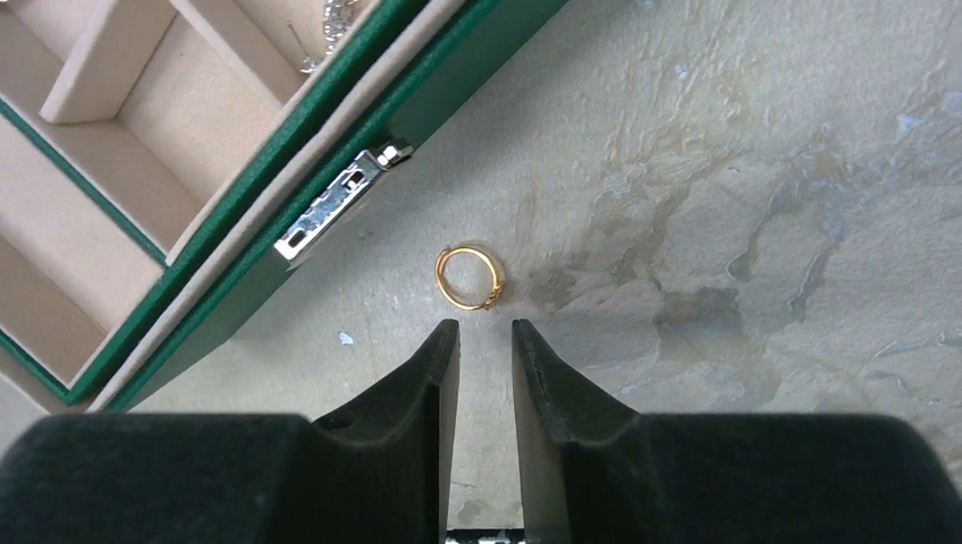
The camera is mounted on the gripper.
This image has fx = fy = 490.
the green leather-textured box @ (188, 155) left-right relation to gripper:
left
